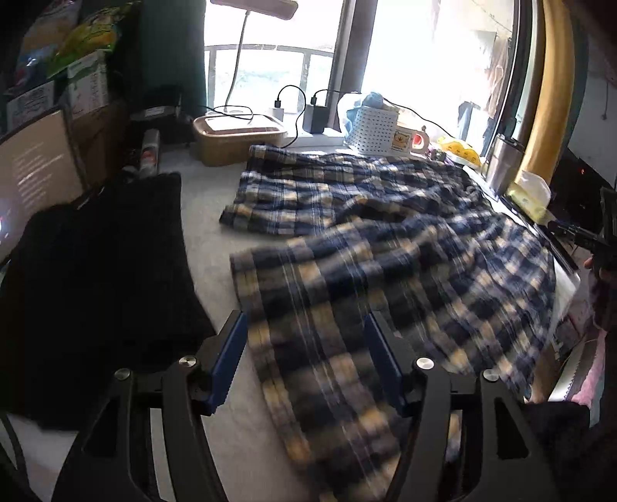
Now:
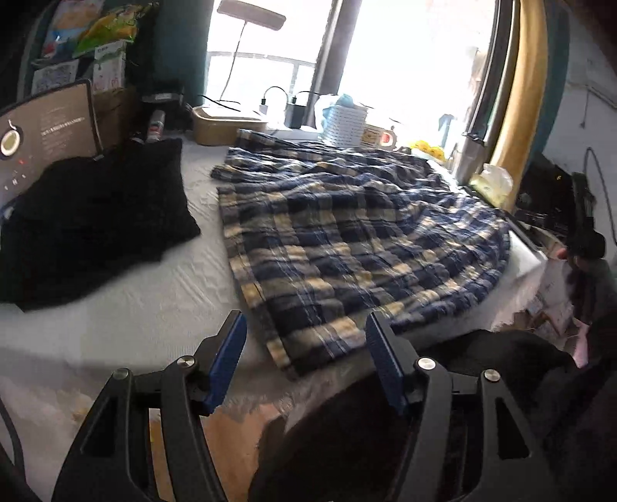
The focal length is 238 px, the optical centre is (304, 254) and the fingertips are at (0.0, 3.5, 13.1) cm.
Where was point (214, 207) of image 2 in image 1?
[228, 283]
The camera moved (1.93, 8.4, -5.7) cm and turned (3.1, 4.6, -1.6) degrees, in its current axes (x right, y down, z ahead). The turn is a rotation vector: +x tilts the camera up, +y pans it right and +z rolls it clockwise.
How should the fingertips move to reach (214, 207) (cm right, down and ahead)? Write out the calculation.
Match in image 1: (228, 283)
Lens distortion: small
Corrected for the turn = (228, 283) rotated by (-3.1, -4.6, 1.6) degrees = (205, 295)
Shift in y = 295 − 207 = 88 px
Pixels from centre = 295 − 254 = 41 px
Depth = (focal length × move down − pixels from centre × move ahead) ÷ shift = (238 × 8.4 − 41 × (-5.7)) ÷ 88 = (1999.2 − (-233.7)) ÷ 88 = 2232.9 ÷ 88 = 25.4 cm
Right of the camera ≈ -10.3 cm
Down from the camera ≈ -5.3 cm
Offset = (right, down, depth) − fingertips = (-10.3, -5.3, 25.4) − (0.0, 3.5, 13.1) = (-10.3, -8.8, 12.3) cm
Between the fingers? no
